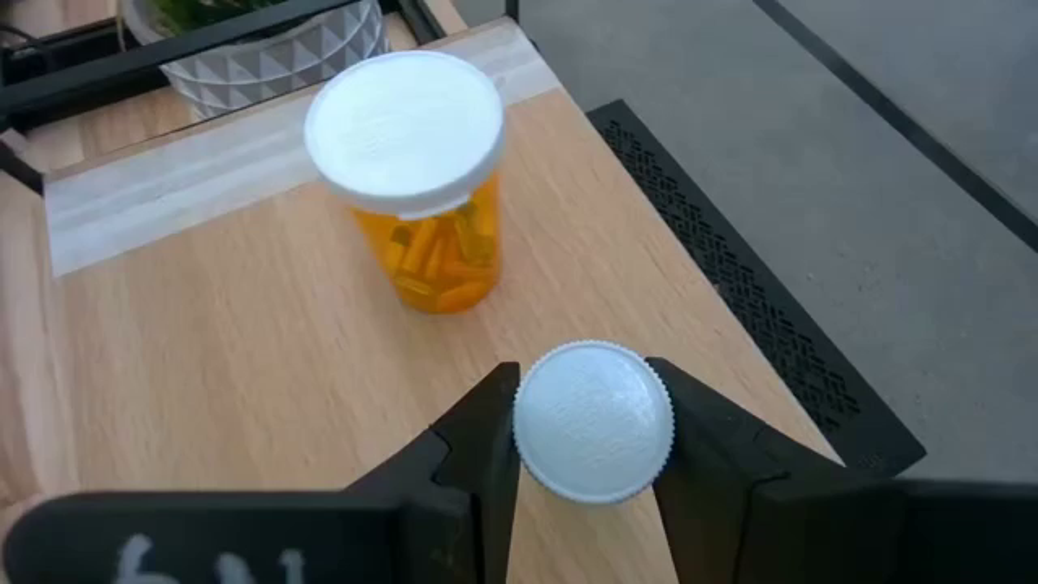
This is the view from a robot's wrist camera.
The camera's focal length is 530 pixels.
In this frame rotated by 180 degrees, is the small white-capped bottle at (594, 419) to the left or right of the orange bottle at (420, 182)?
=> left
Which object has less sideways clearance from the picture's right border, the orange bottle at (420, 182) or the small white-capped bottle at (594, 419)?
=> the small white-capped bottle
